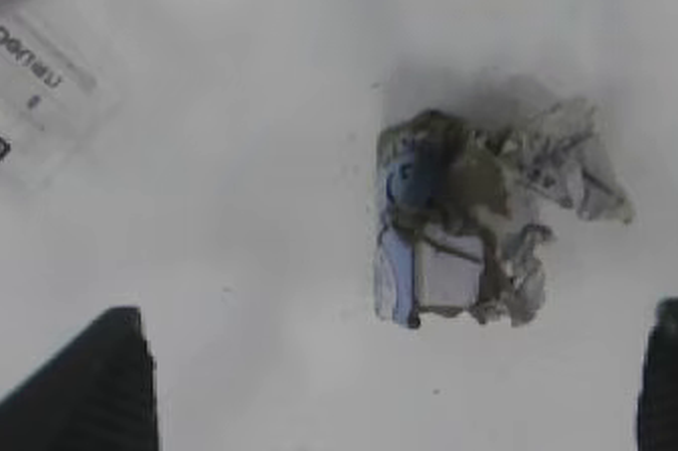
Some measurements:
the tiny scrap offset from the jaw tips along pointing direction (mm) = 38
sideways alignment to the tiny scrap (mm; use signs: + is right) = 12
